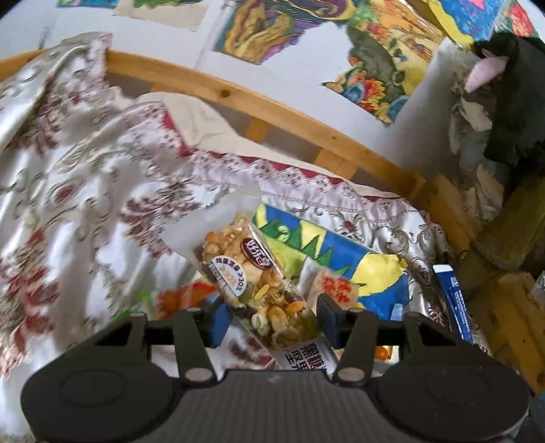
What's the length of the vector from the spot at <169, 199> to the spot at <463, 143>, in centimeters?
Approx. 71.3 centimeters
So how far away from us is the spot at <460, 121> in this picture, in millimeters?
Approx. 542 millimeters
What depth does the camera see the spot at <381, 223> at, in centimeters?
Approx. 62.5 centimeters
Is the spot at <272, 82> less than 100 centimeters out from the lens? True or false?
True
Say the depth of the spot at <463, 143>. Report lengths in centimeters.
Approx. 52.7 centimeters
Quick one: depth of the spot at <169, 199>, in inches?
Approx. 17.9 inches
